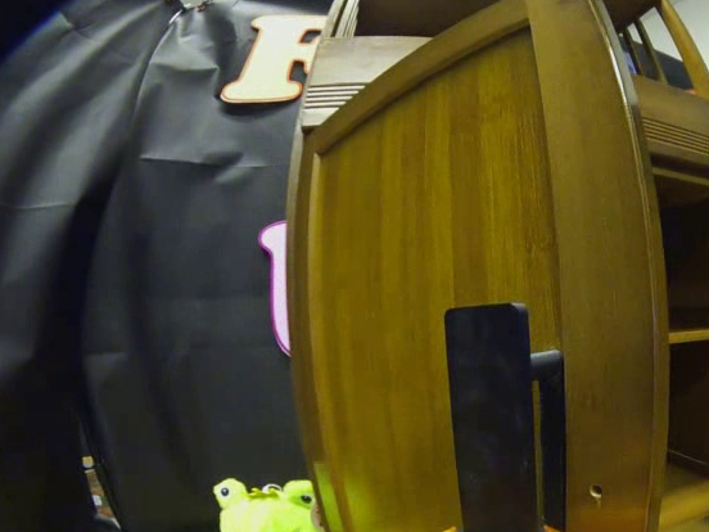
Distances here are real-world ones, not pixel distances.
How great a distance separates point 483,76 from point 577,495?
20.8cm

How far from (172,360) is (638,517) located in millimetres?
689

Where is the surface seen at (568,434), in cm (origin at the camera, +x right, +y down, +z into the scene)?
(6.8, 6.3, 11.0)

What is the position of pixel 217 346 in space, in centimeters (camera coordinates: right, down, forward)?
(-24.3, 14.0, 67.5)

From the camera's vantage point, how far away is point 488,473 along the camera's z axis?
93 millimetres

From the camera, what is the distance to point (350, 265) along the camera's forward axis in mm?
267

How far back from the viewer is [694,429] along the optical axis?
0.414 meters

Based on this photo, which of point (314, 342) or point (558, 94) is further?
point (314, 342)

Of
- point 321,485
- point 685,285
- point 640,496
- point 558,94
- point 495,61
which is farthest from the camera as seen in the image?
point 685,285

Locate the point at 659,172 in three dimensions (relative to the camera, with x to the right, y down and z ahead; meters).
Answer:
(0.313, -0.136, 0.350)

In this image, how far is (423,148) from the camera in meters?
0.208

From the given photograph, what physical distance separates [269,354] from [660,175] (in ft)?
2.152

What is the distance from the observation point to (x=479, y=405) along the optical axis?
0.097m

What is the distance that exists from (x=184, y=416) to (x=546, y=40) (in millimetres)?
725

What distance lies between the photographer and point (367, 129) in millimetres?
271

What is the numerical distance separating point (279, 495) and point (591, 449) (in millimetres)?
404

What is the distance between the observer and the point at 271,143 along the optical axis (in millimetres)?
766

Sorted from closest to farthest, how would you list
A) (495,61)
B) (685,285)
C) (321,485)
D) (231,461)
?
(495,61) → (321,485) → (685,285) → (231,461)

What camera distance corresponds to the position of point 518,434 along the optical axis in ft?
0.292

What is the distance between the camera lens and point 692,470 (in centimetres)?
39.8

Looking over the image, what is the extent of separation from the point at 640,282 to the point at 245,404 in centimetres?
68.6

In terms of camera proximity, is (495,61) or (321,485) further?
(321,485)
